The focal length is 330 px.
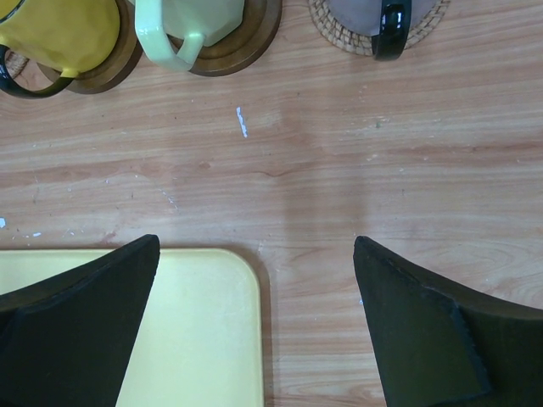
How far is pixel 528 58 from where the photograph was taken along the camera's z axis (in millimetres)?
234

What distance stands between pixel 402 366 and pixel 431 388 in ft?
0.06

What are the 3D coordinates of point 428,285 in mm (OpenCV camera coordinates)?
(43, 23, 89)

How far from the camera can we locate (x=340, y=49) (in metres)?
0.26

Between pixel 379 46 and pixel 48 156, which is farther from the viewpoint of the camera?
pixel 48 156

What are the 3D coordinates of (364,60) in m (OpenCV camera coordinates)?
(0.074, -0.109, 0.254)

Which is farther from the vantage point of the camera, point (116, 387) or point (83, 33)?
point (83, 33)

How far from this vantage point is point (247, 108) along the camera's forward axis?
0.888 ft

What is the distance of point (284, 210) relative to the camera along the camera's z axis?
0.26 meters

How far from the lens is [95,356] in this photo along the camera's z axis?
9.7cm

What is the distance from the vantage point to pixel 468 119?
0.24 m

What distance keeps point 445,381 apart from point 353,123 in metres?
0.21

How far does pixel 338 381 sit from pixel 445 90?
9.27 inches

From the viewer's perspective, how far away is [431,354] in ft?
0.26

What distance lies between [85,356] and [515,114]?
0.29m

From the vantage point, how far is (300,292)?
0.854 feet

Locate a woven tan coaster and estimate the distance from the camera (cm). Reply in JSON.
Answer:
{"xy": [331, 27], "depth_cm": 25.4}

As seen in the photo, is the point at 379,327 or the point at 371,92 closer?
the point at 379,327
